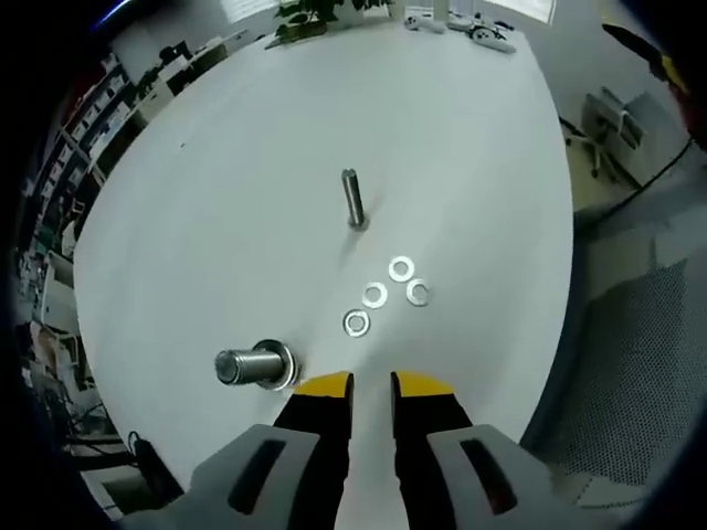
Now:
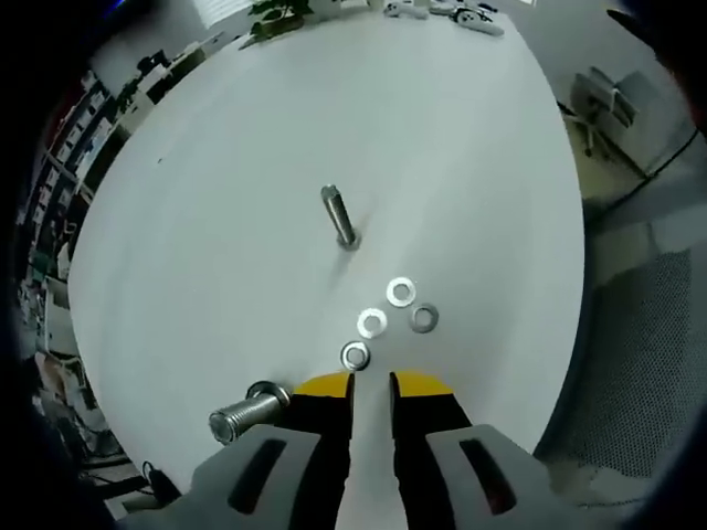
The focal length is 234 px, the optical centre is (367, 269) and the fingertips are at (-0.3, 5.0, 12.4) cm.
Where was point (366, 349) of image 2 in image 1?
[367, 317]
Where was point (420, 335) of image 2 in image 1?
[416, 308]
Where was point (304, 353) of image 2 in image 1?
[309, 318]
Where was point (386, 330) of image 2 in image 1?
[385, 302]
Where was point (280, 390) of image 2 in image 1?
[285, 349]
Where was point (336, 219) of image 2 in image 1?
[351, 198]
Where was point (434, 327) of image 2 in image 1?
[430, 302]
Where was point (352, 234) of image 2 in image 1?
[362, 216]
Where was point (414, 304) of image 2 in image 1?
[412, 280]
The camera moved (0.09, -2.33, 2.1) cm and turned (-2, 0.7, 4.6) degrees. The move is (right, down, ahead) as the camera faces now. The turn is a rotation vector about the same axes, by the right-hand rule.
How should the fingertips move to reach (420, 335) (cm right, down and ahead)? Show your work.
Same point in image 1: (416, 308)
Lens distortion: small
With the camera's turn undone = (416, 308) rotated by (2, -0.7, -4.6) degrees = (415, 296)
Disparity in y = 296 - 335 = -39 px
Pixels from centre = 296 - 269 = 27 px
Depth = (focal length × move down - pixels from centre × move ahead) / disparity = (234 × (-2.33) - 27 × 2.1) / (-39) = (-545.22 - 56.7) / (-39) = -601.92 / (-39) = 15.4 cm
Right of the camera ≈ 3.6 cm
Down from the camera ≈ 4.5 cm
From the fingertips = (right, down, depth) - fingertips = (3.6, 4.5, 15.4) - (-0.3, 5.0, 12.4) = (3.9, -0.5, 3.0) cm
Would closing now pinch that exact spot? no
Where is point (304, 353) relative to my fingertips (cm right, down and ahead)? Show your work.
Same point in image 1: (309, 318)
Lens distortion: too large to triangulate
Depth by eye ≈ 15.0 cm
Right of the camera ≈ -4.4 cm
Down from the camera ≈ 5.9 cm
From the fingertips = (right, down, depth) - fingertips = (-4.4, 5.9, 15.0) - (-0.3, 5.0, 12.4) = (-4.1, 0.9, 2.6) cm
Would closing now pinch that exact spot? no
